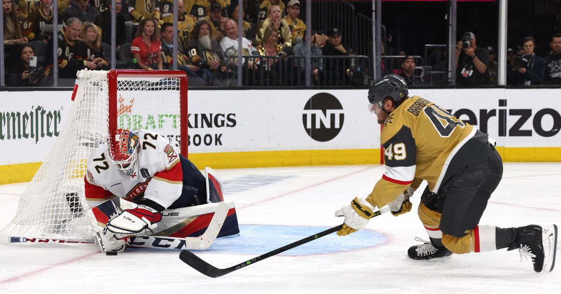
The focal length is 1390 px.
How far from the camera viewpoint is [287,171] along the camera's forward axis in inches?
586

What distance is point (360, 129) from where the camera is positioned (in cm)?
1623

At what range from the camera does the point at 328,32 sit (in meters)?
16.9

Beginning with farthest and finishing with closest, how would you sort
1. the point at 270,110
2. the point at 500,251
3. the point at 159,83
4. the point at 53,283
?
the point at 270,110, the point at 159,83, the point at 500,251, the point at 53,283

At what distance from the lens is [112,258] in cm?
687

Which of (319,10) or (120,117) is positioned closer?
(120,117)

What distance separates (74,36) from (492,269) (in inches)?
323

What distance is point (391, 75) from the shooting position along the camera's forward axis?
20.1 ft

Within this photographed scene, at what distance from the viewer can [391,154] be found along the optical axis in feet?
18.9

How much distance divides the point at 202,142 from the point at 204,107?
0.39 metres

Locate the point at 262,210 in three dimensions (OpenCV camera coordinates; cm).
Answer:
(-12, 45, 987)

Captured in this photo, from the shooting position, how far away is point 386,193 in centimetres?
569

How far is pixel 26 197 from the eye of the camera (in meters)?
8.08

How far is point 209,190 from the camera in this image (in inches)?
302

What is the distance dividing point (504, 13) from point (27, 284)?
37.7 ft

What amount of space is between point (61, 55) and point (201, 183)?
20.9 feet

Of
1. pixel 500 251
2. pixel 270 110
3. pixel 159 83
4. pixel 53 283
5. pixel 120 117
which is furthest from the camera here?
pixel 270 110

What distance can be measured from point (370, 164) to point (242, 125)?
1.77m

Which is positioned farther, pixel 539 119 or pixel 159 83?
pixel 539 119

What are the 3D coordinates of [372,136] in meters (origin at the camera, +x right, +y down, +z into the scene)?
(1.09, -0.12, 16.36)

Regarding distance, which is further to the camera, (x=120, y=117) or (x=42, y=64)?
(x=42, y=64)

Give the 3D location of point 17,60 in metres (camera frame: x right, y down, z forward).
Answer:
(-2.46, -0.81, 13.02)

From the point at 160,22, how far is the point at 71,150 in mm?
6925
